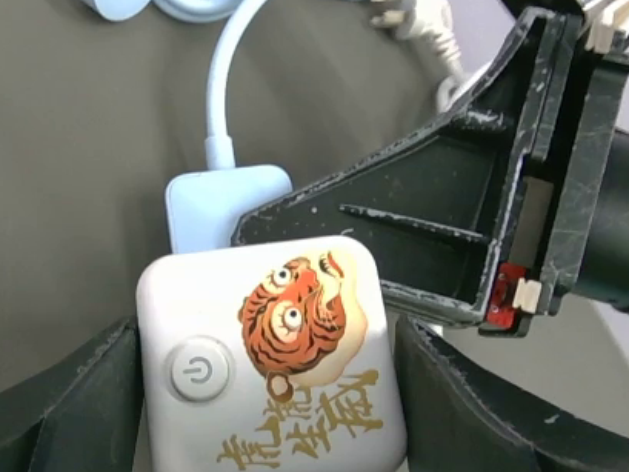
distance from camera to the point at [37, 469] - 7.7 centimetres
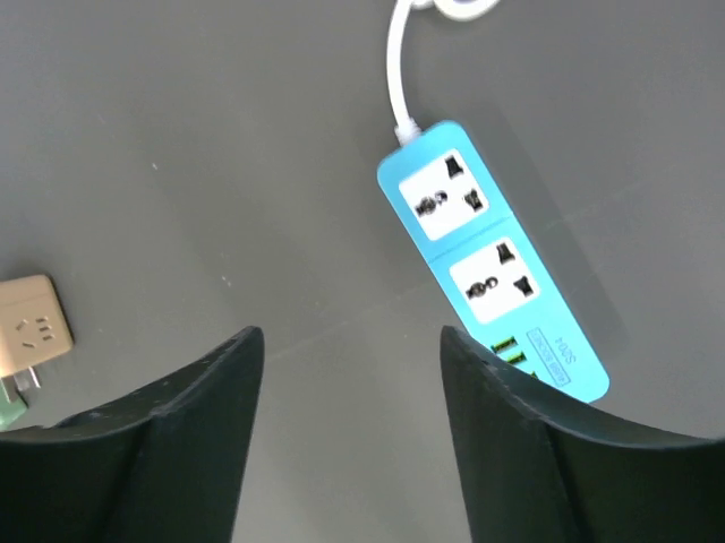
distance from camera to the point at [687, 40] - 21.3 centimetres
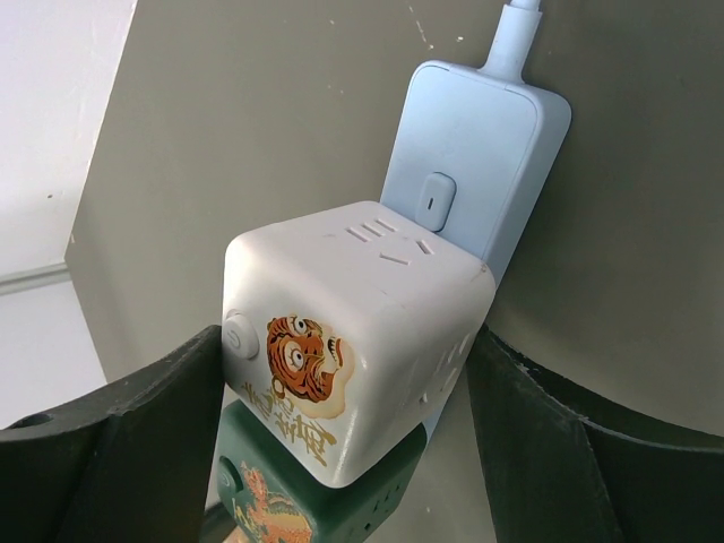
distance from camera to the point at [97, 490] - 6.6 centimetres
